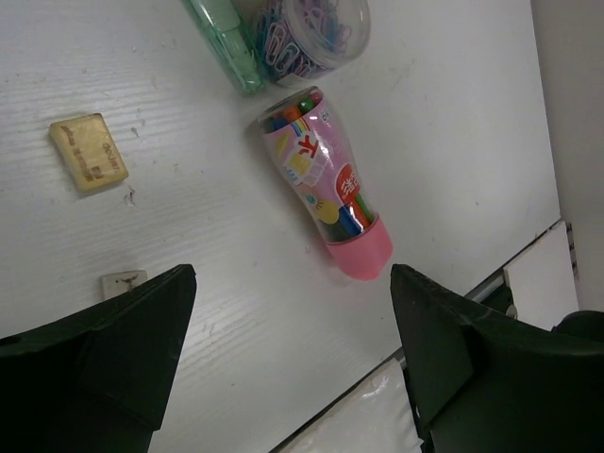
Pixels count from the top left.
Taking rightward in the camera view as positive, is the sideways position of the yellow eraser minus that of the gripper positive or negative?
Answer: negative
If the robot turns its camera a little to the left, does the yellow eraser move toward the middle of the view?
Answer: yes
